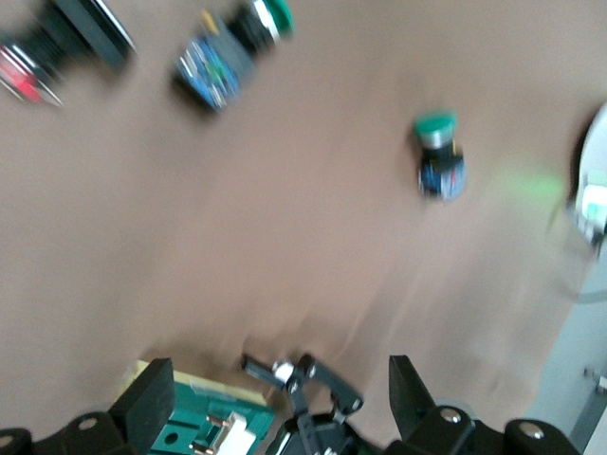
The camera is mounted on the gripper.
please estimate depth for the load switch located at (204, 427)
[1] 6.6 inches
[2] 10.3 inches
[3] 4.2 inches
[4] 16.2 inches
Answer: [2] 10.3 inches
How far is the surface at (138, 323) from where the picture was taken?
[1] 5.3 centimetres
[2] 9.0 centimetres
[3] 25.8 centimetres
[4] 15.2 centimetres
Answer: [3] 25.8 centimetres
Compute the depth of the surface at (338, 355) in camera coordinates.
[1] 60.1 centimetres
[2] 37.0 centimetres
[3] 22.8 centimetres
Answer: [2] 37.0 centimetres
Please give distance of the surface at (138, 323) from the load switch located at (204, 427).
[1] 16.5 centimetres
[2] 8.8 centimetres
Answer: [2] 8.8 centimetres
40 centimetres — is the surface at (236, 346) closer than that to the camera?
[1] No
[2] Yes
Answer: [2] Yes
